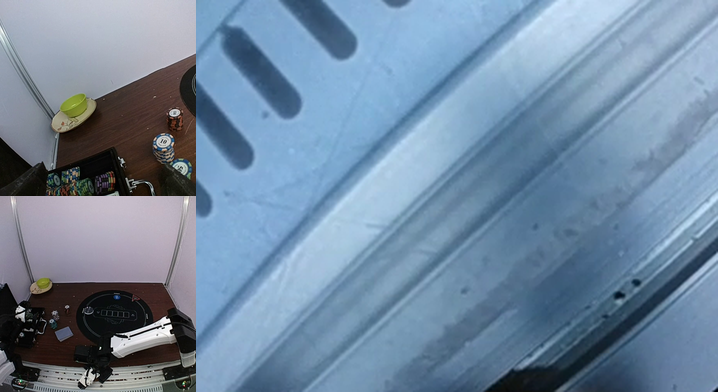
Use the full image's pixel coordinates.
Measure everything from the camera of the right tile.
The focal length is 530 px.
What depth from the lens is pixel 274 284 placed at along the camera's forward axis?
0.079 m

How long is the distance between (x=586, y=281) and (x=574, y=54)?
0.111ft

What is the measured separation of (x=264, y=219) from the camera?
0.252ft

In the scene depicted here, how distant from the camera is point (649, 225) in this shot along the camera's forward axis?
2.99 inches

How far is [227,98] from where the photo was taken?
7.4cm

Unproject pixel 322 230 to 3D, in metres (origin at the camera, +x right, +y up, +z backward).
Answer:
(-0.020, -0.005, -0.077)

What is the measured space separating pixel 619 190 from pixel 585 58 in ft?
0.065

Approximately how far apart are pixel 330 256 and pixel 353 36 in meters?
0.032

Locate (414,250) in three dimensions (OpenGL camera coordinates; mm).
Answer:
(-6, -8, -77)

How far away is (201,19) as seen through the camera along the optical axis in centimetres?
7.1

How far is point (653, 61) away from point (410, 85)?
0.115ft

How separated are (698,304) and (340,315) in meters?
0.058

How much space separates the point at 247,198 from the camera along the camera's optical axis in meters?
0.076

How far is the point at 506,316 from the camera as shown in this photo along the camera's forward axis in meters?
0.079

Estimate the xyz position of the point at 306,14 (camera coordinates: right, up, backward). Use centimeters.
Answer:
(-2.2, 2.6, -7.1)

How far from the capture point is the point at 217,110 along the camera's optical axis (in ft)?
0.243

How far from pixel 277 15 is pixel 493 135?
3.6 centimetres

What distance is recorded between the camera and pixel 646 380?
0.269 ft
